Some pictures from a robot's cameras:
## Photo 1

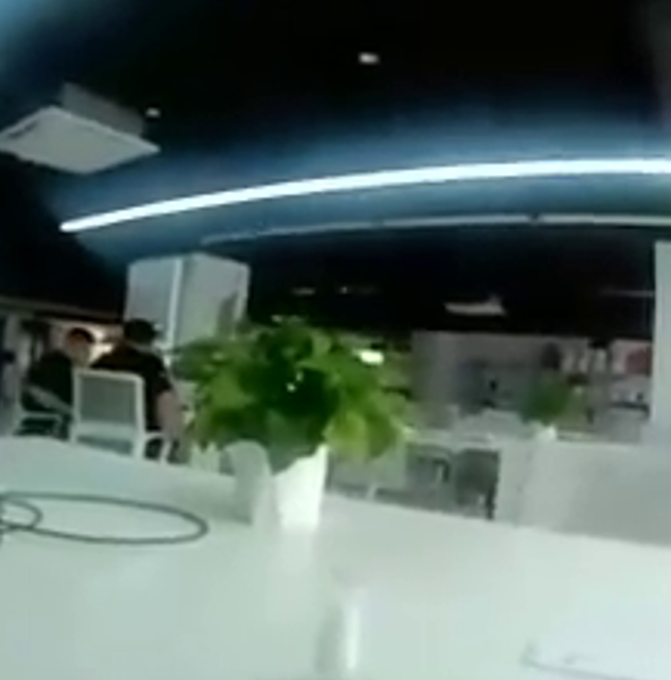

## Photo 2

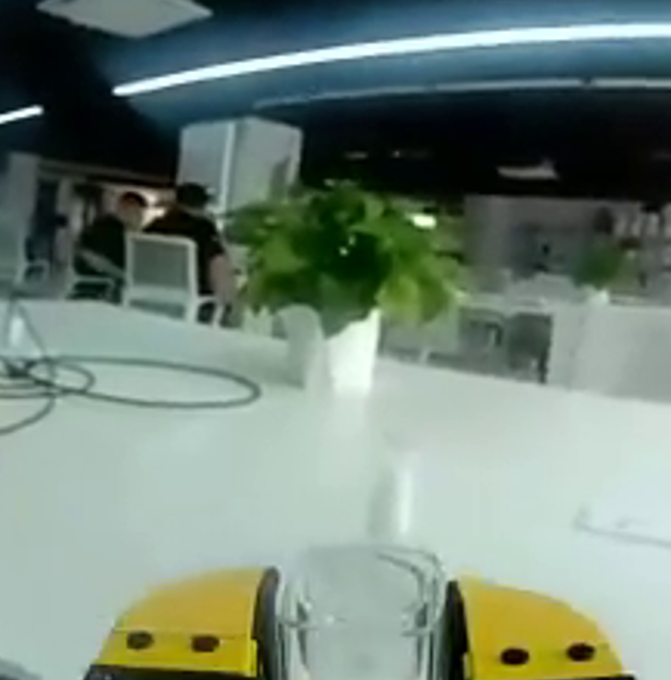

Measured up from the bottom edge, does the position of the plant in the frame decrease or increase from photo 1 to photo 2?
Increase.

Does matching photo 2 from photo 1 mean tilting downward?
Yes.

